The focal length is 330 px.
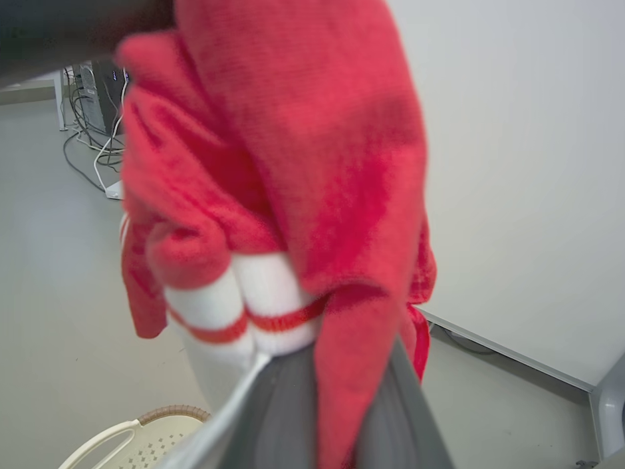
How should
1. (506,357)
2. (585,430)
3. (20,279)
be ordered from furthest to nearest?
(20,279)
(506,357)
(585,430)

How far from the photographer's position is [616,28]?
1.196 ft

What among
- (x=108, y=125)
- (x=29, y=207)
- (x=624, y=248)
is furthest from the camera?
(x=108, y=125)

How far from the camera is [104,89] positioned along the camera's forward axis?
4.528 ft

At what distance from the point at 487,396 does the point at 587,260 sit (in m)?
0.333

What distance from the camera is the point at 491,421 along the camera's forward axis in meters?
0.584

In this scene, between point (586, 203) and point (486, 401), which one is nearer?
point (586, 203)

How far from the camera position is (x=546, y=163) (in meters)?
0.471

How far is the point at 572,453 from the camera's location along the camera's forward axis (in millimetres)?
533

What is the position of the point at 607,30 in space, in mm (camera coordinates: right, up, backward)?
(382, 266, -371)

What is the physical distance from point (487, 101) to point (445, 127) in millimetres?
74

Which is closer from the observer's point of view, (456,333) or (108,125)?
(456,333)

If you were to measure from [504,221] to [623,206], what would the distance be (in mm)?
166

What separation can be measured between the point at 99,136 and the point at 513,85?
1663mm

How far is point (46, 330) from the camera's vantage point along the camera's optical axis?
0.700 metres

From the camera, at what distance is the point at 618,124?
1.318 ft

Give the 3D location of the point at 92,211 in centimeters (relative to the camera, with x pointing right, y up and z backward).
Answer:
(-70.4, 7.5, -108.4)

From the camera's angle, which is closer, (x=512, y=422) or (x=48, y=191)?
(x=512, y=422)

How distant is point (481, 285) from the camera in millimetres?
613

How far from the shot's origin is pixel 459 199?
0.569 metres

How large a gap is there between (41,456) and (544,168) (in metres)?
0.892

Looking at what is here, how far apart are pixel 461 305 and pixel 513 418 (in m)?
0.234

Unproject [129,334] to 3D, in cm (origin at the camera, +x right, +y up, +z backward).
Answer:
(-38.0, -21.0, -70.5)
